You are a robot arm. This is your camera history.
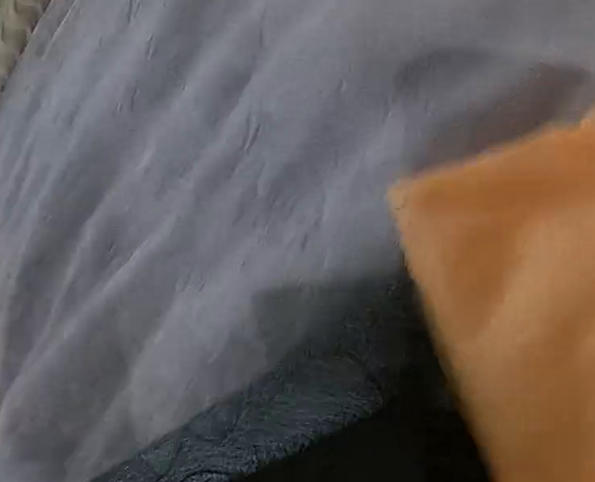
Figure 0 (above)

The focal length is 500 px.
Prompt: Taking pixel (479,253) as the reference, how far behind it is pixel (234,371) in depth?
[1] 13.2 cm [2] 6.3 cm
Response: [2]

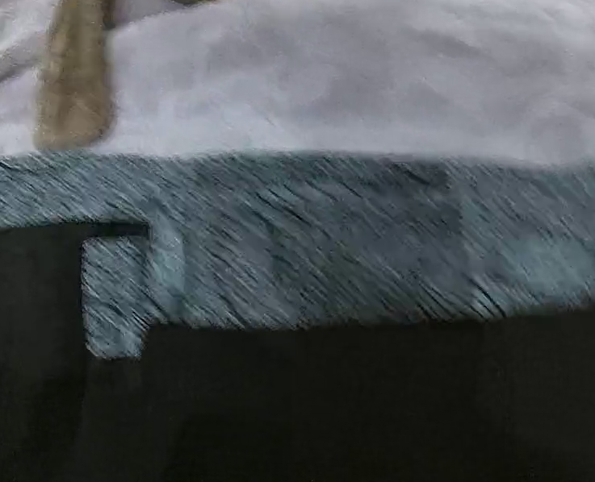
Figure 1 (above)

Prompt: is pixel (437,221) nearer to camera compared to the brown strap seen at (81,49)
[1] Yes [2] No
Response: [1]

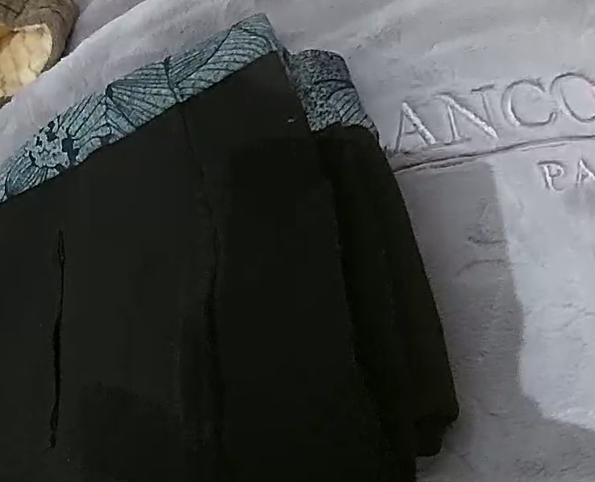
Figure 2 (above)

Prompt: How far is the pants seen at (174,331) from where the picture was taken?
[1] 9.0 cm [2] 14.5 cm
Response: [2]

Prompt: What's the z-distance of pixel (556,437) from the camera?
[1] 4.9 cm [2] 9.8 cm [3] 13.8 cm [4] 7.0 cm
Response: [3]

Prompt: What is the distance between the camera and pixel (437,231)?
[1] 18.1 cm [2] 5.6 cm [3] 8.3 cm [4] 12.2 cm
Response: [1]

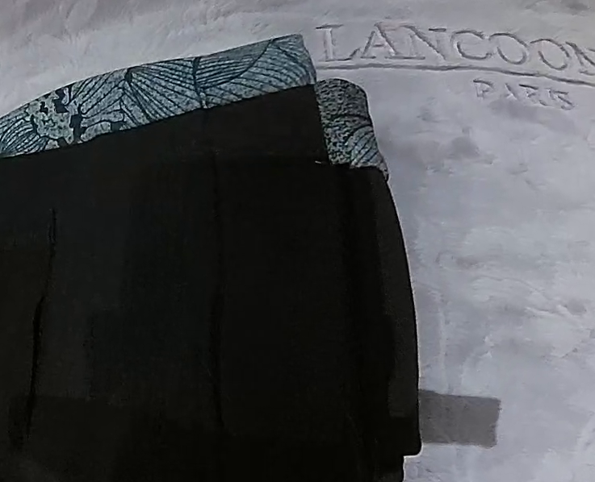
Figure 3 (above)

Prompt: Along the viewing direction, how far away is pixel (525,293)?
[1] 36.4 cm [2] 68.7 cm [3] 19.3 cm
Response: [3]

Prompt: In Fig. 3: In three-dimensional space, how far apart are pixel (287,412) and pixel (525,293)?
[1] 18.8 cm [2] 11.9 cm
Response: [2]

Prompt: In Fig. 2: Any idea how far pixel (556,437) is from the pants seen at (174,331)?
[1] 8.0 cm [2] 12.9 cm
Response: [2]

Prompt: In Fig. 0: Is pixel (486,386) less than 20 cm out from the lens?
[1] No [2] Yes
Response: [2]

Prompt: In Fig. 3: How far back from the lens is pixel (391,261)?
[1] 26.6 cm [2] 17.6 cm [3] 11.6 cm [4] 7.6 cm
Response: [2]

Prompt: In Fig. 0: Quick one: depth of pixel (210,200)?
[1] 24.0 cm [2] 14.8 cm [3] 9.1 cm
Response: [1]

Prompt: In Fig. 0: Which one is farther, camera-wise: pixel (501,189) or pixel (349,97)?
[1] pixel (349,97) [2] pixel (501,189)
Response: [1]

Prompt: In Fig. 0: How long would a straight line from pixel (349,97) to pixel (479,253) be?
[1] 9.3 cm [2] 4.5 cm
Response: [1]

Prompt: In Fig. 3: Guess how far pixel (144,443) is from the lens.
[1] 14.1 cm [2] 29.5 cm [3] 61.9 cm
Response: [1]

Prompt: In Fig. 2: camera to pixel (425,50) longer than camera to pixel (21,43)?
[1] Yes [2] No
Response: [2]

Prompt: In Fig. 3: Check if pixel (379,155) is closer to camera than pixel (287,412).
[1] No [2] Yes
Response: [1]

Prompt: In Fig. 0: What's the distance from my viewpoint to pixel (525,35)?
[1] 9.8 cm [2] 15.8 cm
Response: [2]

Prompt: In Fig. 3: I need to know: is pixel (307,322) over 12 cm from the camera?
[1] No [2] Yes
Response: [2]

